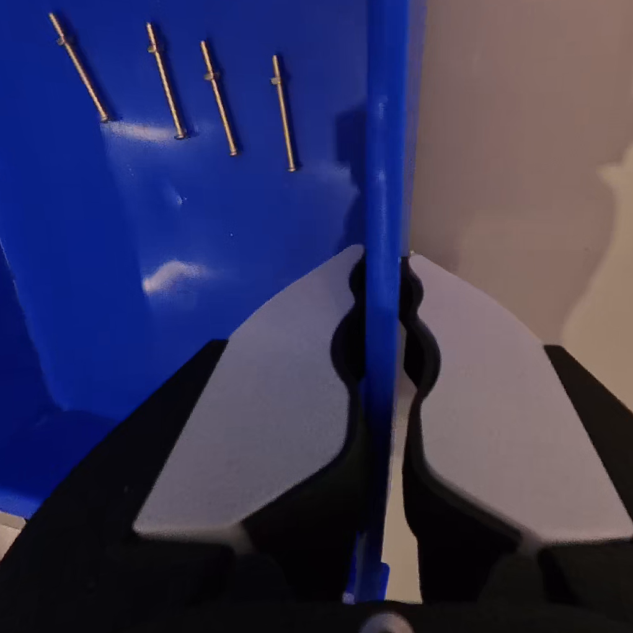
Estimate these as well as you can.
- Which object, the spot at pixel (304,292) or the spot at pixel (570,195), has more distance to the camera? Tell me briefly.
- The spot at pixel (570,195).
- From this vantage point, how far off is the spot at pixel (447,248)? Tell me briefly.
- 197 millimetres, roughly.
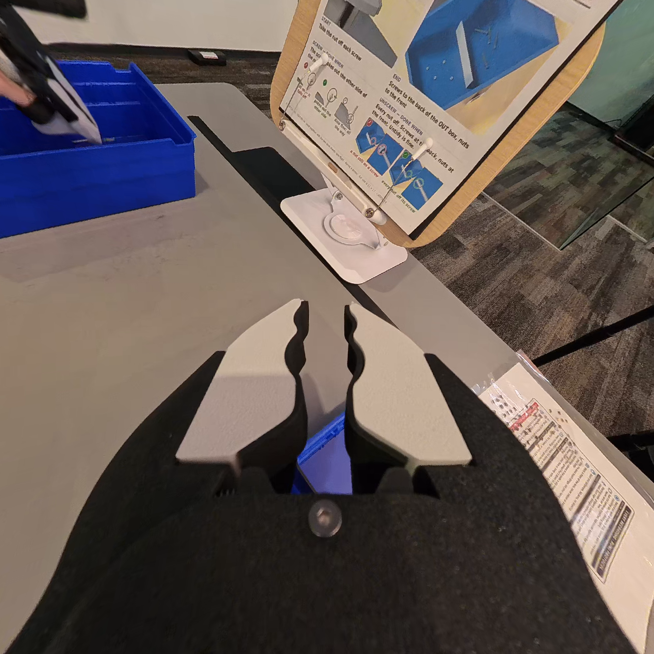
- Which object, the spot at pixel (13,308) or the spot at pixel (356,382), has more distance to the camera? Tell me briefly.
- The spot at pixel (13,308).
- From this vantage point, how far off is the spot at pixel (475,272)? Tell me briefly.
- 1754 millimetres, roughly.
